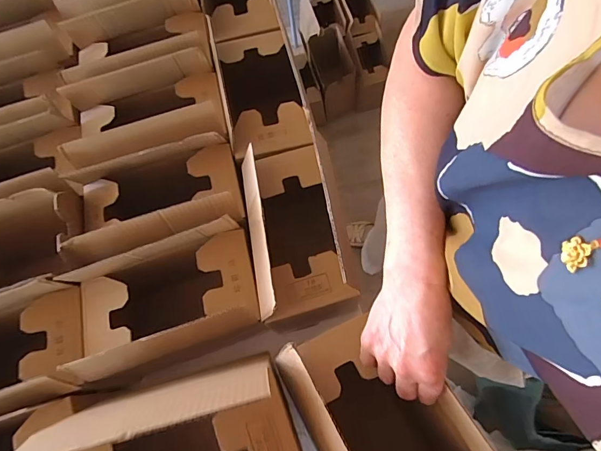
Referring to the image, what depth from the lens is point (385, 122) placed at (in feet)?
1.233

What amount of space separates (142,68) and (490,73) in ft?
1.698

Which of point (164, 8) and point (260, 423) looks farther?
point (164, 8)

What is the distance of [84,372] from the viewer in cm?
45.4

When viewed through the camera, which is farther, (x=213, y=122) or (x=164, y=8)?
(x=164, y=8)

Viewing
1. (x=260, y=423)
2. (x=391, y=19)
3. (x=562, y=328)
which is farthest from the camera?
(x=391, y=19)

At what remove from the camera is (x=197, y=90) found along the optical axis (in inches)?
24.12

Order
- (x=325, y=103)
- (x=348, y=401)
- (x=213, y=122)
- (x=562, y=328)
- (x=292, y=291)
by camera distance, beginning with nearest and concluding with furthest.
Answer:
(x=562, y=328)
(x=292, y=291)
(x=213, y=122)
(x=348, y=401)
(x=325, y=103)

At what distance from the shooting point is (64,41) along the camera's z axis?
670 mm

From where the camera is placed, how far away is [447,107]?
0.344 metres

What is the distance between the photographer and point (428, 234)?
35.5 centimetres

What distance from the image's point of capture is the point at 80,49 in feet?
2.287

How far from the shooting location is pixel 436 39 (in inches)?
12.30

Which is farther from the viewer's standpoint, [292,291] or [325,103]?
[325,103]

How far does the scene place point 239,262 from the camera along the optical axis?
1.710 ft

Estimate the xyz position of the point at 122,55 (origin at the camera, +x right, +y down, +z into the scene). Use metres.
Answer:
(-0.271, -0.259, 0.589)

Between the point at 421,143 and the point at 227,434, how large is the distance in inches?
12.47

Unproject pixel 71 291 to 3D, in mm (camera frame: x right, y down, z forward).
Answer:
(-304, 88, 521)

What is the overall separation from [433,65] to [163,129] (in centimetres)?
38.4

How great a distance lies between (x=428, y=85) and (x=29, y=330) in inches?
21.35

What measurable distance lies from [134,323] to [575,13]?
0.634 m

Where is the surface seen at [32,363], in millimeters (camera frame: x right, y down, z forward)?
(-329, 169, 484)

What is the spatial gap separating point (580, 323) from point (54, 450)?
0.386 m
